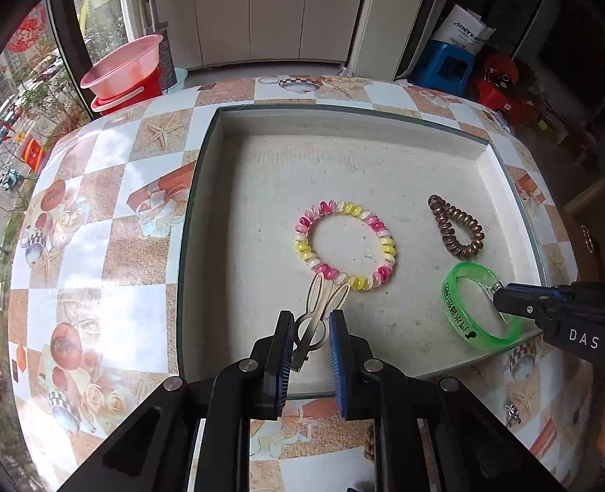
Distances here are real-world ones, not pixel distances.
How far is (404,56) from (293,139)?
4.649ft

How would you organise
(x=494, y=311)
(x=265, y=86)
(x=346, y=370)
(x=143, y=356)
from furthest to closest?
(x=265, y=86) > (x=494, y=311) > (x=143, y=356) > (x=346, y=370)

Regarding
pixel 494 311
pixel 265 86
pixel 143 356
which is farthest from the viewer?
pixel 265 86

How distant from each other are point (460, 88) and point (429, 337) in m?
1.785

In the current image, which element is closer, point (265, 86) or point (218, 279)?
point (218, 279)

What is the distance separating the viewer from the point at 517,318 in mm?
139

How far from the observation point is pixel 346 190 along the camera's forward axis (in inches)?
7.58

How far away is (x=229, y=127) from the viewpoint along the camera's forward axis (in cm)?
19.7

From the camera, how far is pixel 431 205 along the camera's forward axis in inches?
7.30

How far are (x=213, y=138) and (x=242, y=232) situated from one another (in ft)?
0.268

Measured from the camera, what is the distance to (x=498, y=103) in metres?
1.038

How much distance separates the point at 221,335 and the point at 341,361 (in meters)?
0.095

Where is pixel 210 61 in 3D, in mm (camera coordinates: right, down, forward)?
(-562, -1103, 1110)

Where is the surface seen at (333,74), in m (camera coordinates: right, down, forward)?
(0.177, -1.039, 1.238)

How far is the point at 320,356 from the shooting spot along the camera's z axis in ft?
0.473

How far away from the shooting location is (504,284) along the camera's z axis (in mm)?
173

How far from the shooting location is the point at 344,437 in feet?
0.411

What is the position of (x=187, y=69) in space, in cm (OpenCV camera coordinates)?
(-71.2, -108.2, 111.6)

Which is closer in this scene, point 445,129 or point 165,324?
point 165,324

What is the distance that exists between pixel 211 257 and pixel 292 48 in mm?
1495

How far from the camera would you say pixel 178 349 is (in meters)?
0.108

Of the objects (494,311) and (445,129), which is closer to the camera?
(494,311)

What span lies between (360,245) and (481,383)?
15.7 centimetres
